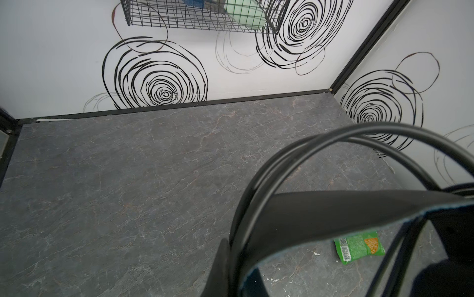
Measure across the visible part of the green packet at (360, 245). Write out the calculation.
Actual size ≈ 12.3 cm
Endpoints: (336, 252), (380, 241)
Apparent size = √((380 - 336)² + (252 - 241)²) = 45 px
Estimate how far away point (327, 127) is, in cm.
65.4
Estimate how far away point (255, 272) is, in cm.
6.6
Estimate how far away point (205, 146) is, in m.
0.522
